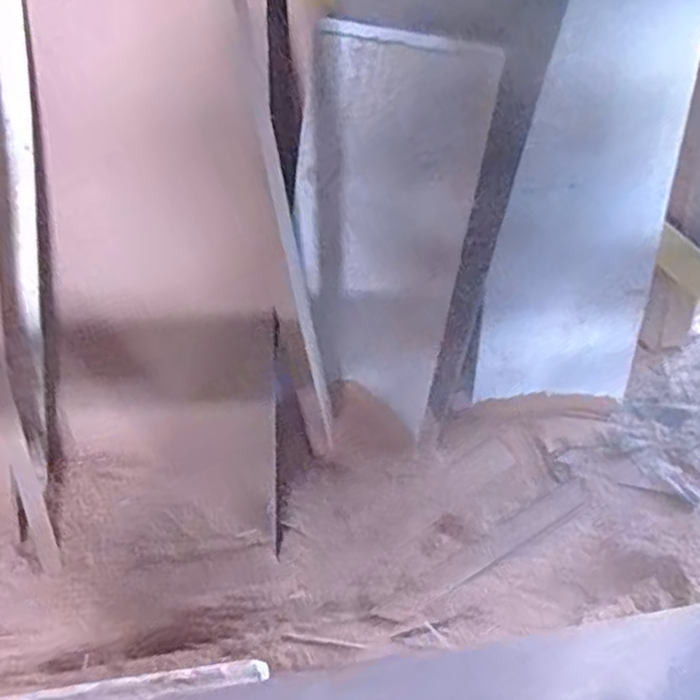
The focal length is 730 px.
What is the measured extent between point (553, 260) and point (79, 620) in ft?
3.274

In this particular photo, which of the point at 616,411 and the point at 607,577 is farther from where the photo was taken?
the point at 616,411

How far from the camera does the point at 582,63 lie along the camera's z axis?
113.2cm

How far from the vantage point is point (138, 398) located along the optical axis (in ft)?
3.981

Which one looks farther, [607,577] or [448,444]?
[448,444]

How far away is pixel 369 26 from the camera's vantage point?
1094 mm

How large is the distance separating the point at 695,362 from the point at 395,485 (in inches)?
26.66

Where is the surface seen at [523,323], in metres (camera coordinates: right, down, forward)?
(0.325, -0.049, 1.364)

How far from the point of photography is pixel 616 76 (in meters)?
1.134

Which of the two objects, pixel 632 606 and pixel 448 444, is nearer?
pixel 632 606

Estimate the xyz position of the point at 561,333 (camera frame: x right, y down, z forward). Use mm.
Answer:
(396, -31, 1358)

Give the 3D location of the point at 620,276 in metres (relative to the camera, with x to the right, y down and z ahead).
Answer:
(0.481, -0.130, 1.294)

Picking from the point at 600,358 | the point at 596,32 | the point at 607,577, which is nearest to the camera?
the point at 596,32

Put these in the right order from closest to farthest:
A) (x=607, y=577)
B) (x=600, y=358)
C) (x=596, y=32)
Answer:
(x=596, y=32) → (x=607, y=577) → (x=600, y=358)

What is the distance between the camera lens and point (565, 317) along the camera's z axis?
52.98 inches

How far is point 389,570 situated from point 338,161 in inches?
27.72

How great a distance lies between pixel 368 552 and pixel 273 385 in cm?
34.8

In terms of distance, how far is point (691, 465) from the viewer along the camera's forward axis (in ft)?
4.477

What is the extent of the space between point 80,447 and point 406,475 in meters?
0.568

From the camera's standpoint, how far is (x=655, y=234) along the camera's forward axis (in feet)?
4.100

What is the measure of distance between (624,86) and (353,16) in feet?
1.424

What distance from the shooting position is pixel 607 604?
1.202 m

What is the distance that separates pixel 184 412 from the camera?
1217mm
